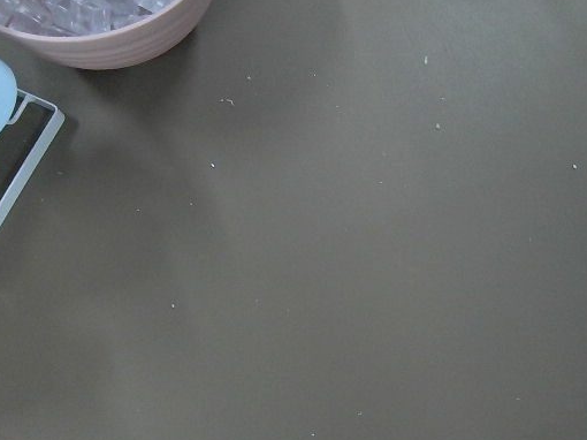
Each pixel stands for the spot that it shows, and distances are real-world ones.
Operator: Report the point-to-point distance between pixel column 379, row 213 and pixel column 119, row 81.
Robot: Roughly 9.1in.
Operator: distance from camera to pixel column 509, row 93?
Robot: 17.1in or so.
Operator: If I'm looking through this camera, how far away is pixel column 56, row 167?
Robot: Roughly 16.4in from the viewpoint.
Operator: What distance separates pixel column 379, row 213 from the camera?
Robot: Looks like 16.0in.
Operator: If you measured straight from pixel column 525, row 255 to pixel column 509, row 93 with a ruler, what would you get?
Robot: Close to 5.3in.
